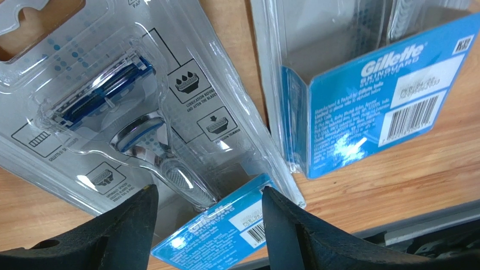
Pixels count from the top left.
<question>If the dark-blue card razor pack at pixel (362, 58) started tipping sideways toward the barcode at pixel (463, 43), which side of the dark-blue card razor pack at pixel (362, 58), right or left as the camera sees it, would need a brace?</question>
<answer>Right.</answer>
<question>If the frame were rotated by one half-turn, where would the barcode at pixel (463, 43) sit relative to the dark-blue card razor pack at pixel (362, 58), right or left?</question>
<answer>Left.</answer>
